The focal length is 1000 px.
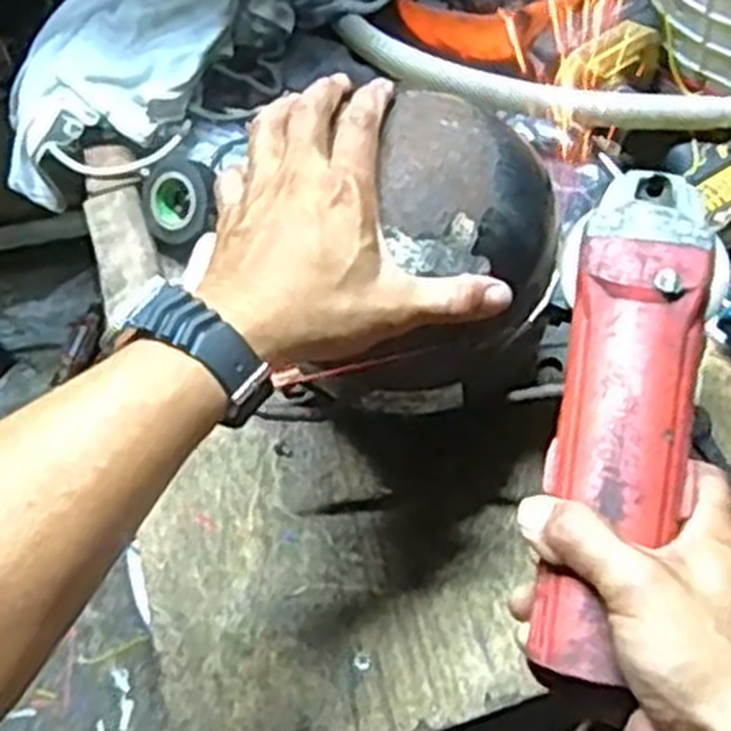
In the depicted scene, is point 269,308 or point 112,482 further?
point 269,308

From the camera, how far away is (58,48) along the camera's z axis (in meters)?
0.801

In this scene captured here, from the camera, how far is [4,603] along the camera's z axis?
36.9 centimetres

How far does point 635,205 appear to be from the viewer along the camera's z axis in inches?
19.53

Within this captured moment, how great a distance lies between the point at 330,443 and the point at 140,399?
25.8 cm

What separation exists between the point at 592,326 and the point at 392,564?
0.223 metres

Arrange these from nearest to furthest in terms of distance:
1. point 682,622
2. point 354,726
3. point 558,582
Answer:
point 682,622 < point 558,582 < point 354,726

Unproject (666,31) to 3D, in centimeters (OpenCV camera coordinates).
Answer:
(23.9, -26.5, 76.0)

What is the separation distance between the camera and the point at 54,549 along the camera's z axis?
0.383 metres

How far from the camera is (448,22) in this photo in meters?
0.740

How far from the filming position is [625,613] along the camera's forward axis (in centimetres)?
38.0

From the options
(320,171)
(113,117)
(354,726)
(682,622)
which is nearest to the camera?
(682,622)

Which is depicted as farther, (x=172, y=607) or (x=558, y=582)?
(x=172, y=607)

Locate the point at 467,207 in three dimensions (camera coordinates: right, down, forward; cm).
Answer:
(5.2, -8.1, 50.4)

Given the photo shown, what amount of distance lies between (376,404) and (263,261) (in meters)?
0.146

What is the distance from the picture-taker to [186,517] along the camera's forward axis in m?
0.646

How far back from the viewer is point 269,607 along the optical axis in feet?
2.010

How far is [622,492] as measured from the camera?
1.380 ft

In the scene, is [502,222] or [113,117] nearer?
[502,222]

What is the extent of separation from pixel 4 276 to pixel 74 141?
0.452m

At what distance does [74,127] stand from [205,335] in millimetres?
408

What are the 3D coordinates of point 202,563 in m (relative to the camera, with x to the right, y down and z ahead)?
(-0.097, 0.116, 0.629)
